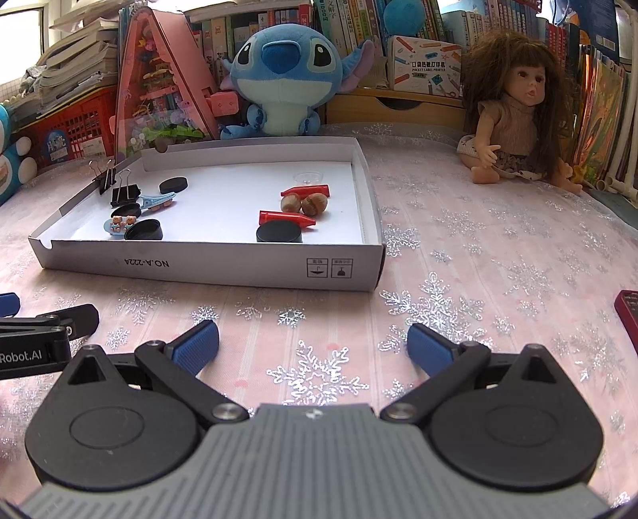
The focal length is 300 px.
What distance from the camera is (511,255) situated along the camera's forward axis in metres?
0.209

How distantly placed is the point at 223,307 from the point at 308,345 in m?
0.057

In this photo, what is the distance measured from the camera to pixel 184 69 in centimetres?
31.1

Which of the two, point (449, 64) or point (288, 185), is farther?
point (449, 64)

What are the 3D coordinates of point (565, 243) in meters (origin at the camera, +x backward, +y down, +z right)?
(-0.222, -0.011, 0.254)

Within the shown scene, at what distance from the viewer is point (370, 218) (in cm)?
21.2

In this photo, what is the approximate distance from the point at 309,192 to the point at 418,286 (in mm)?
138

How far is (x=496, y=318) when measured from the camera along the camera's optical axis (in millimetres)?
160

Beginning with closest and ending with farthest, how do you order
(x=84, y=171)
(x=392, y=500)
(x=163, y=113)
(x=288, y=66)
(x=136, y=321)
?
(x=392, y=500) < (x=136, y=321) < (x=288, y=66) < (x=163, y=113) < (x=84, y=171)

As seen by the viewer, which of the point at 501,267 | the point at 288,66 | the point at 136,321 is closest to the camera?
the point at 136,321

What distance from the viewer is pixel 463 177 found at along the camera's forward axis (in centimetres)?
33.7

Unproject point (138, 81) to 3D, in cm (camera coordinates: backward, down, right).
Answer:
(-31.3, -24.5, -25.2)

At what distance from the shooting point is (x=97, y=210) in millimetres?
266

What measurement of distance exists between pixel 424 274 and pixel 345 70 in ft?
1.042

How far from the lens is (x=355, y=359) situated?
5.68 inches

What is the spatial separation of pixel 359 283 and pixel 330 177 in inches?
6.89

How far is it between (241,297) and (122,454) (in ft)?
0.462

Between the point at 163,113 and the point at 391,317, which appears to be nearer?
the point at 391,317

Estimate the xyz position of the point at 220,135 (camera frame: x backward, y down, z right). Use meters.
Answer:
(-0.374, -0.164, -0.133)

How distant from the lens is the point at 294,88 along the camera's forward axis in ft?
1.052

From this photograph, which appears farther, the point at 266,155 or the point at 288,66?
the point at 266,155

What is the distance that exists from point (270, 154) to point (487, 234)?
0.263 meters

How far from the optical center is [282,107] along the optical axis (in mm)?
340
